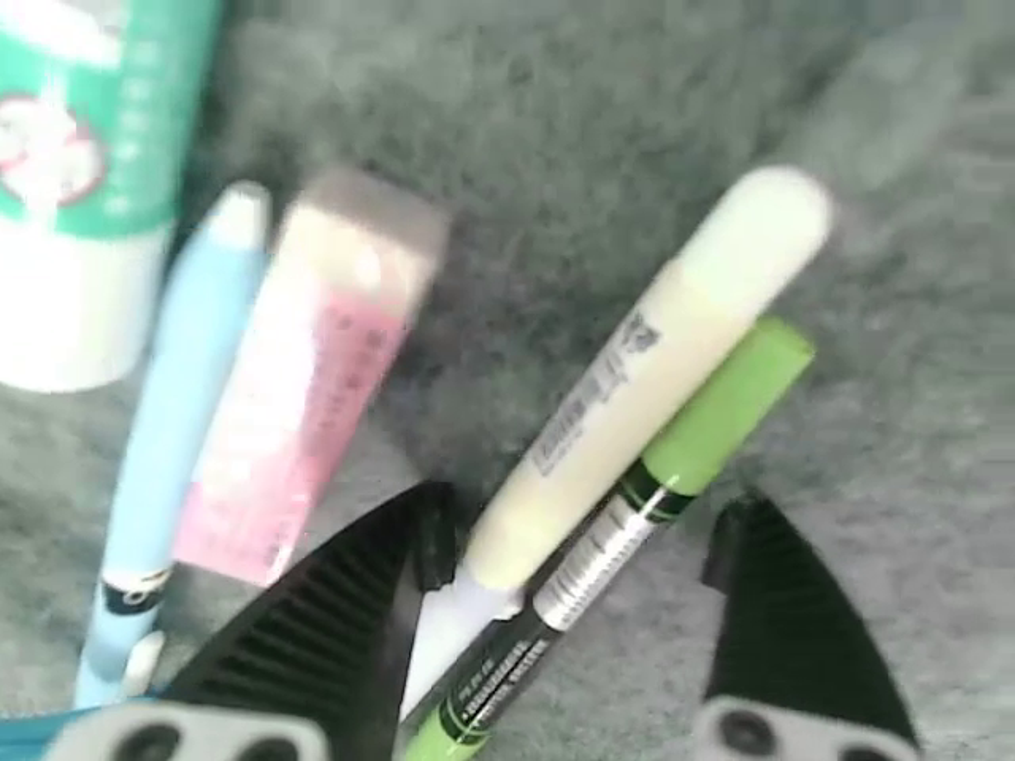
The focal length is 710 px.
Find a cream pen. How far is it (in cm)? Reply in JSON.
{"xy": [766, 229], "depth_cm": 8.3}
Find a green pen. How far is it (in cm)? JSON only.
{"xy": [689, 452], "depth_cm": 10.4}
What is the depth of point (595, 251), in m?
0.089
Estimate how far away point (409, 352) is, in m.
0.100
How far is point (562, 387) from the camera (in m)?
0.103
